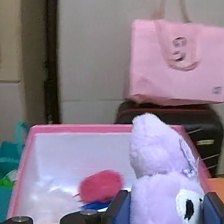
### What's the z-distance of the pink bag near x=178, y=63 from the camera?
0.972 metres

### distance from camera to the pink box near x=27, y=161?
0.363 metres

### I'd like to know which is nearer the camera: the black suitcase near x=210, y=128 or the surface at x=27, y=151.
the surface at x=27, y=151

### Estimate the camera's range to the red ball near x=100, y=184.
0.412 metres

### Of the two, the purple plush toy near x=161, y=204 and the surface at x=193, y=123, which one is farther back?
the surface at x=193, y=123

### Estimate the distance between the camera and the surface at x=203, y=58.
0.970 metres

